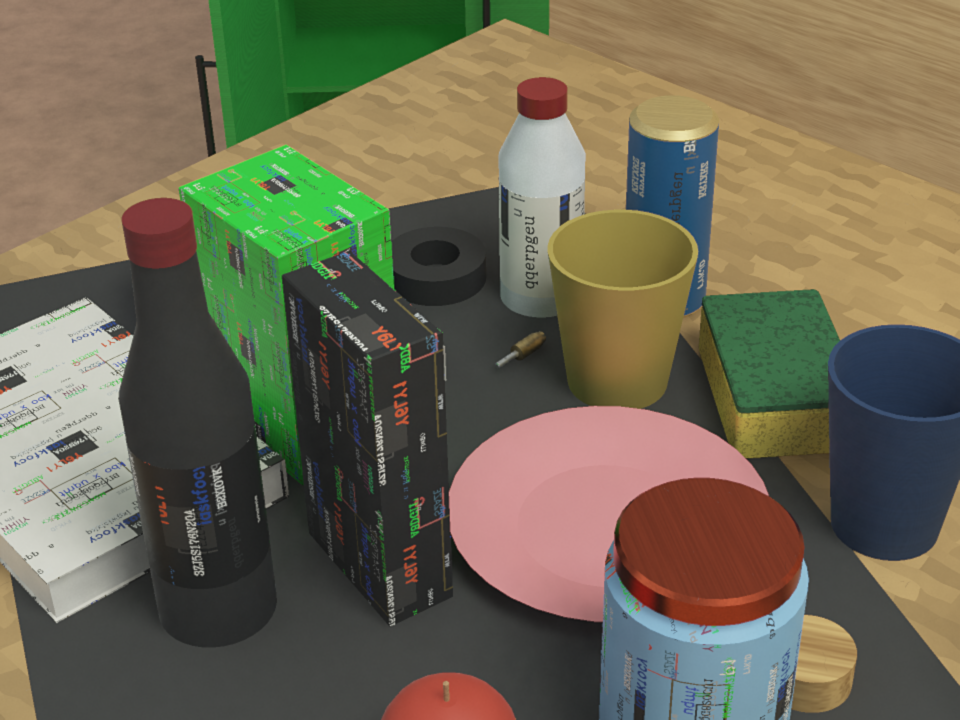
The spot at (539, 190) or the box located at (371, 433), which one's closer?
=> The box located at (371, 433) is the nearer one.
Length of the straight line joining the cup located at (620, 321) and the plug located at (523, 348)? No need to be exact.
=> Straight line: 10 cm.
camera to the spot at (758, 502) longer than camera to the plug located at (523, 348)?
=> no
How far into the scene is the cup located at (620, 321), counting from the camera? No need to be exact.
=> 91 cm.
Please compute the straight-line distance between the spot at (865, 513) and the spot at (758, 502). No need to be exact.
=> That's roughly 16 cm.
which is deeper the spot at (214, 615) or the spot at (676, 312)
=> The spot at (676, 312), by depth.
